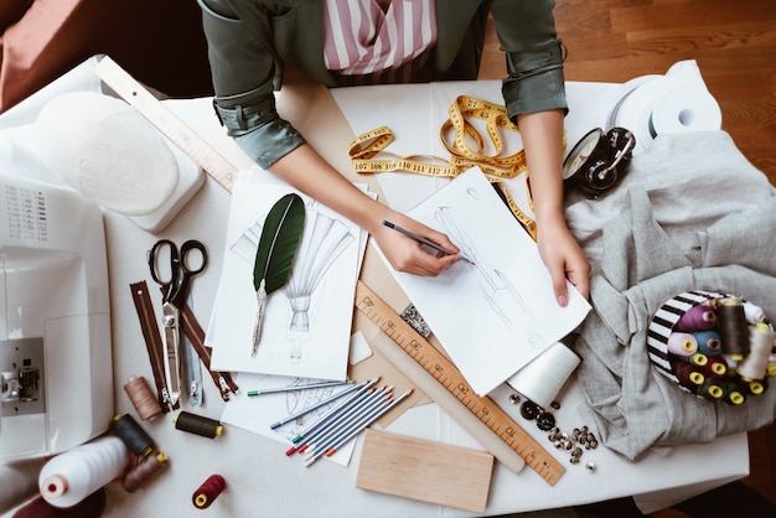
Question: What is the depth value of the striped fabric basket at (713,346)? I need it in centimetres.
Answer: 90.8 centimeters

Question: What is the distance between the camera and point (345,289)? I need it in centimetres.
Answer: 110.0 centimeters

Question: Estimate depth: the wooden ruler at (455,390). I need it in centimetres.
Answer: 106.9 centimeters

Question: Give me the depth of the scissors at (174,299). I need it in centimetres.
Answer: 110.3 centimeters

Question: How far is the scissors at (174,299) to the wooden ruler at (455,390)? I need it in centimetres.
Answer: 46.6 centimeters

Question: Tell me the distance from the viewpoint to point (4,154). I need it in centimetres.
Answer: 102.3 centimeters

